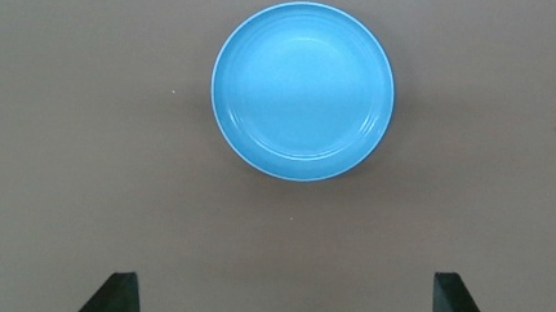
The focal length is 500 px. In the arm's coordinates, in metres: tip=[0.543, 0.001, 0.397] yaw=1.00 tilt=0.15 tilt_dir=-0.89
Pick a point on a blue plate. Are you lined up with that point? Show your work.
Blue plate: at (302, 79)
Spot straight below the gripper: (325, 69)
Error right in the image ≈ -0.026 m
Error up in the image ≈ -0.010 m
Image right, in the arm's axes = (cos(yaw), sin(yaw)) = (cos(1.00), sin(1.00)) = (0.540, 0.841)
Image up, in the arm's axes = (-sin(yaw), cos(yaw)) = (-0.841, 0.540)
Move = error right × image right + error up × image up = -0.026 × (0.540, 0.841) + (-0.010) × (-0.841, 0.540) = (-0.006, -0.027) m
New position = tip + move = (0.543, 0.001) + (-0.006, -0.027) = (0.537, -0.026) m
Length of the move = √((-0.006)² + (-0.027)²) = 0.028 m
Lined up (within 0.02 m)? 0.028 ≥ 0.02, so no
